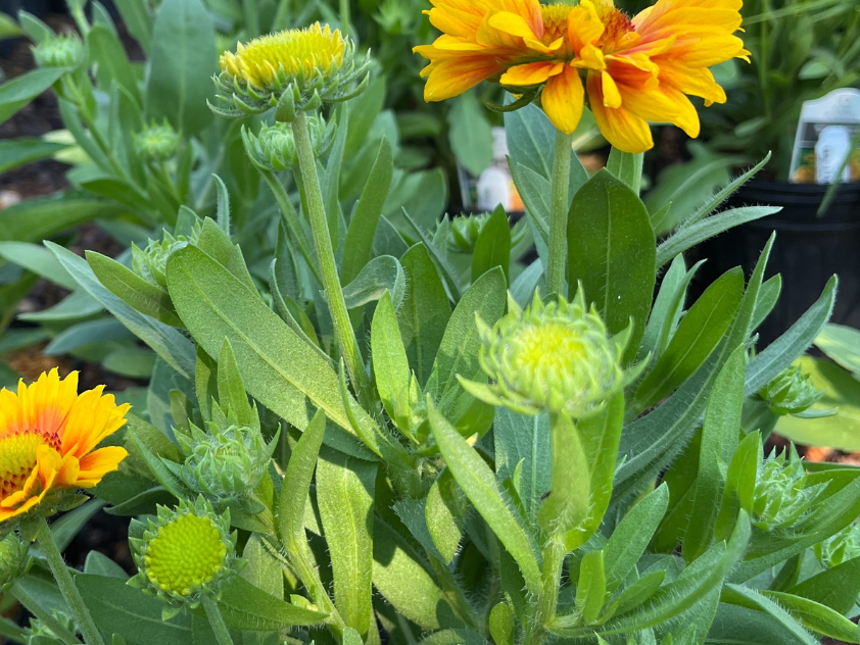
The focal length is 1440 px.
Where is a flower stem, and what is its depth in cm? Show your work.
Position in the image: (327, 256)
Edge pixels: (296, 111), (362, 400)
Apparent size = √((362 − 296)² + (400 − 111)²) = 296 px
Physical size ≈ 8.3 cm
Distance = focal length × physical size ÷ apparent size = 1440 × 8.3 ÷ 296 = 40.4 cm
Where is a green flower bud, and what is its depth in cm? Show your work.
Position in the image: (550, 361)
Edge pixels: (480, 356), (619, 363)
Apparent size = √((619 − 480)² + (363 − 356)²) = 139 px
Physical size ≈ 3.4 cm
Distance = focal length × physical size ÷ apparent size = 1440 × 3.4 ÷ 139 = 35.2 cm
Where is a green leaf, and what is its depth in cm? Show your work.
Position in the image: (613, 254)
Edge pixels: (598, 171), (632, 356)
Apparent size = √((632 − 598)² + (356 − 171)²) = 188 px
Physical size ≈ 5.7 cm
Distance = focal length × physical size ÷ apparent size = 1440 × 5.7 ÷ 188 = 43.7 cm
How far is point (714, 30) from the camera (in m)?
0.383
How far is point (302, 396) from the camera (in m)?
0.433
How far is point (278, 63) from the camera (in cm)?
39.4
